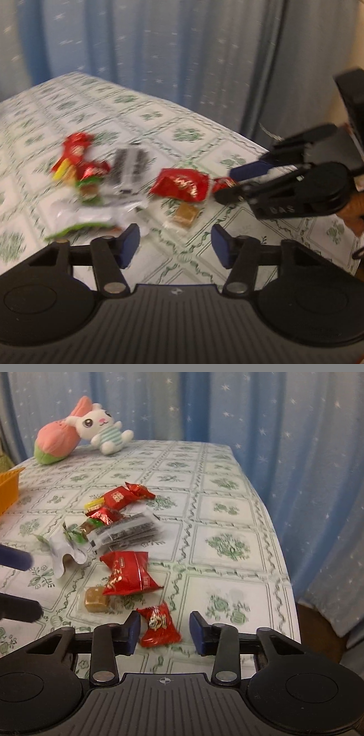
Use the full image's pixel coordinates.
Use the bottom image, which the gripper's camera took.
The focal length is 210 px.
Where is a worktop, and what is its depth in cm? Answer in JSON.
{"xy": [235, 551], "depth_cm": 23.0}
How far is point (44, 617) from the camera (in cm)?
17.4
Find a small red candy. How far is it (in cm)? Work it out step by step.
Position in the image: (160, 625)
Edges: (152, 606), (161, 646)
Size in the image = √((161 − 152)² + (646 − 606)²) = 41 px
Physical size ≈ 3.2 cm
Depth = focal length × physical size ÷ size in the image = 210 × 3.2 ÷ 41 = 16.4 cm
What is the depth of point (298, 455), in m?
0.54
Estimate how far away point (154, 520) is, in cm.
24.8
